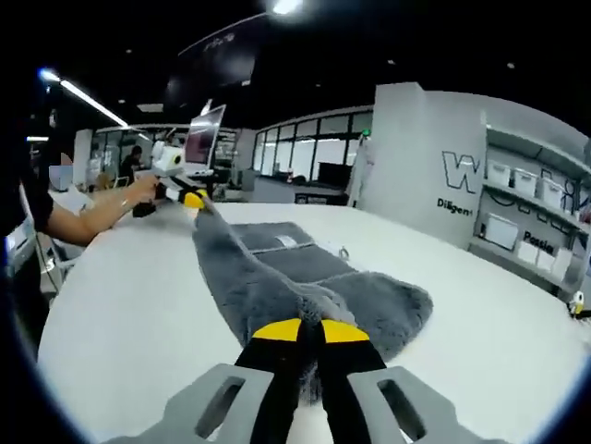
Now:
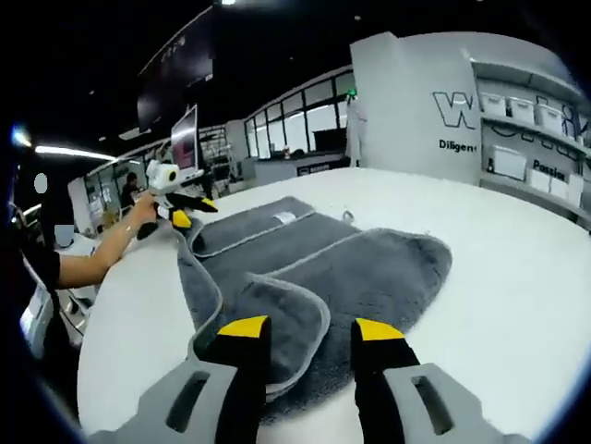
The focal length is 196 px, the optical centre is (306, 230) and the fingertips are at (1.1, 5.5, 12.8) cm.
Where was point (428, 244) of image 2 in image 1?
[416, 293]
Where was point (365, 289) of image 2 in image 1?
[357, 319]
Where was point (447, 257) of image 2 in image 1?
[429, 306]
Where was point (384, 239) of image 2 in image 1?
[377, 281]
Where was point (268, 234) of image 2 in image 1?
[269, 253]
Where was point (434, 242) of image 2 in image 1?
[421, 293]
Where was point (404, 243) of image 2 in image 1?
[394, 288]
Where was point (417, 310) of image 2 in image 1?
[401, 342]
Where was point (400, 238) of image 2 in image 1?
[391, 283]
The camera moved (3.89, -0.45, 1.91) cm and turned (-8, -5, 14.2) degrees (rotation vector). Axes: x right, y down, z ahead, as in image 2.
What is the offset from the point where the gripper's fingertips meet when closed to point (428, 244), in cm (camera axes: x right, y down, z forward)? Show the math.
Same point in image 1: (416, 293)
Lens distortion: too large to triangulate
Estimated depth ~ 22.3 cm
Right of the camera ~ 16.3 cm
Down from the camera ~ 1.9 cm
Offset = (right, down, depth) - fingertips = (16.3, 1.9, 22.3) - (1.1, 5.5, 12.8) = (15.2, -3.6, 9.5) cm
Between the fingers? no
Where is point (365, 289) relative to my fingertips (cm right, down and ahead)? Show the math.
Same point in image 1: (357, 319)
Lens distortion: too large to triangulate
Estimated depth ~ 19.5 cm
Right of the camera ~ 6.3 cm
Down from the camera ~ 6.2 cm
Offset = (right, down, depth) - fingertips = (6.3, 6.2, 19.5) - (1.1, 5.5, 12.8) = (5.2, 0.7, 6.7) cm
Between the fingers? no
